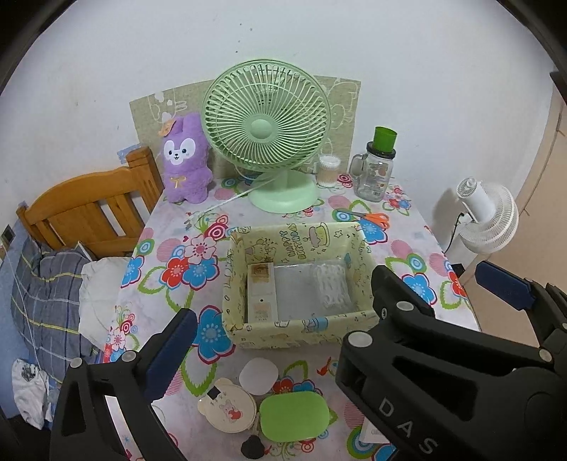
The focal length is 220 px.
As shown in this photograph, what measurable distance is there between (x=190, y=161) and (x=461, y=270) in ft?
5.440

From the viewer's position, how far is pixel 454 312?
31.6 cm

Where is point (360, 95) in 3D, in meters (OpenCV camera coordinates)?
(0.190, -0.393, 0.435)

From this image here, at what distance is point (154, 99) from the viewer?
37.9 cm

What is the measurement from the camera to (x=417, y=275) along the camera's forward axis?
0.376m

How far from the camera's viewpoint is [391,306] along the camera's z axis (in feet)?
0.262

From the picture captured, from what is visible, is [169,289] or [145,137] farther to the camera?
[145,137]

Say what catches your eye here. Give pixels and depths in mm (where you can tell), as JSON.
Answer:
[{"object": "remote control", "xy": [261, 296], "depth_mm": 322}, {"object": "green desk fan", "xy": [267, 129], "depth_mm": 299}, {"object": "round white disc", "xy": [259, 375], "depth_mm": 256}, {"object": "yellow cartoon-print box", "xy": [301, 328], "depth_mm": 221}, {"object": "worktop", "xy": [408, 248], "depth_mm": 421}, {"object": "clear plastic container", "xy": [330, 285]}]

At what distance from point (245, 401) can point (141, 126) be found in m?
0.659

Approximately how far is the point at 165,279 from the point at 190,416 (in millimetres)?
251

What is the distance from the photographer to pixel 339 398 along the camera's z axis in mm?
244

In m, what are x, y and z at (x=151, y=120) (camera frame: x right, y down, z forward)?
(-0.357, -0.337, 0.421)

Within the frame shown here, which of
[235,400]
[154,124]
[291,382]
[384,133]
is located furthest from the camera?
[154,124]

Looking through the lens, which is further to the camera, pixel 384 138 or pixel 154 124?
pixel 154 124

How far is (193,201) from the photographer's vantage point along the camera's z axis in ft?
1.679

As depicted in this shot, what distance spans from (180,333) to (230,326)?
0.459 feet

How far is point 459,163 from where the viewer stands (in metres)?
0.582

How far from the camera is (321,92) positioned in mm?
265
